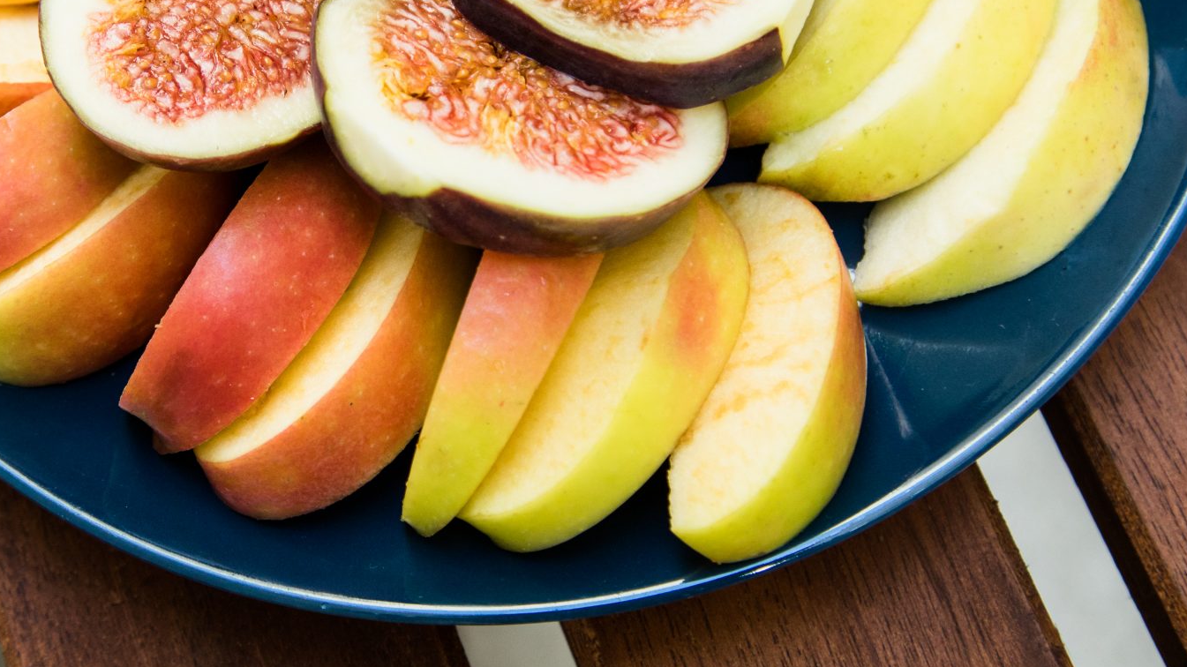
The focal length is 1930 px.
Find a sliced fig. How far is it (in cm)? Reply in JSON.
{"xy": [495, 122], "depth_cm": 26.9}
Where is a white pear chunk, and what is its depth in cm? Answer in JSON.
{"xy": [1024, 158], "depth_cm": 27.1}
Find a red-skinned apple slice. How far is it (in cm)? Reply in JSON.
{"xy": [253, 298], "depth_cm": 26.6}
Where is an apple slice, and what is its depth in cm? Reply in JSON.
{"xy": [775, 391], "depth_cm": 26.7}
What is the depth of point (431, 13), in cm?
27.8
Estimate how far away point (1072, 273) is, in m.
0.276
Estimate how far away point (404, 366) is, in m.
0.271
